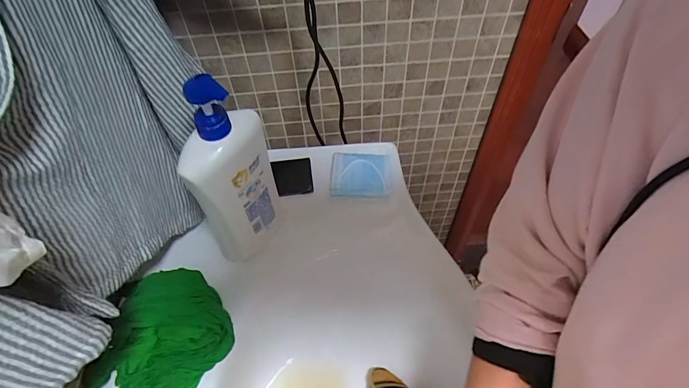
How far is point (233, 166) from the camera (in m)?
0.460
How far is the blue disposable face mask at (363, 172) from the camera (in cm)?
65.2
